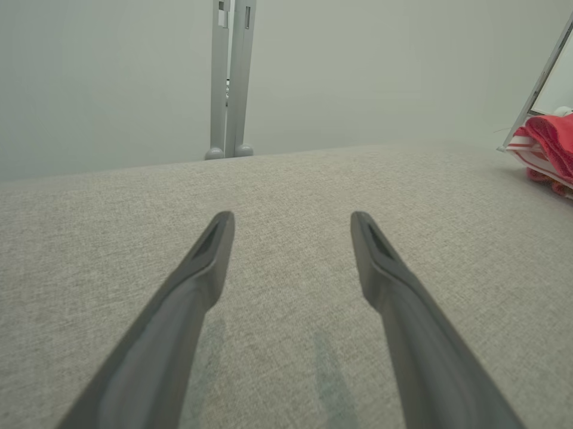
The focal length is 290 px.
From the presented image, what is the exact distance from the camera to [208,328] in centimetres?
12.6

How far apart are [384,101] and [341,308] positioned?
752mm

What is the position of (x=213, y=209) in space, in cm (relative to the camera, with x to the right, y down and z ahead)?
(-5.0, -0.4, 20.2)

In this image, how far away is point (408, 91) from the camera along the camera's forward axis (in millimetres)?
790

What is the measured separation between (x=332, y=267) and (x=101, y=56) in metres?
0.481

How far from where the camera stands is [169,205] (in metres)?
0.199

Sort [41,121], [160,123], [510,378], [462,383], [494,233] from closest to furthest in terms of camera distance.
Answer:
[462,383] → [510,378] → [494,233] → [41,121] → [160,123]

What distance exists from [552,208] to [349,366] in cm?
32.6

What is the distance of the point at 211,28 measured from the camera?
483mm

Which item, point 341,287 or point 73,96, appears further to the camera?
point 73,96

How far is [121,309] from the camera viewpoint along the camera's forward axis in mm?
127

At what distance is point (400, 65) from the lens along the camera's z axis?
72.9cm

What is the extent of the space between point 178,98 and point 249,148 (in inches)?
7.64

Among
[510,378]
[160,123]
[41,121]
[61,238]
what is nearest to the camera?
[510,378]

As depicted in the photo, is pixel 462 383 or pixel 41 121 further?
pixel 41 121

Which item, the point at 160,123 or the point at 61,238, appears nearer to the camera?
the point at 61,238

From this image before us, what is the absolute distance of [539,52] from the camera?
953mm

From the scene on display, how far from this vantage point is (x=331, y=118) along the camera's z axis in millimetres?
726

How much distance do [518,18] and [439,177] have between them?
0.898 m

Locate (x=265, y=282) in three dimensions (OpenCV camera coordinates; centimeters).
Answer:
(-1.1, 3.5, 15.3)

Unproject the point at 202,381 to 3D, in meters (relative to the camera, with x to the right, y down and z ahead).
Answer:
(-0.031, 0.062, 0.109)

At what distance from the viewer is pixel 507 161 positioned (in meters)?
0.444

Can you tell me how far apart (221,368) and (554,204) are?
1.290 feet
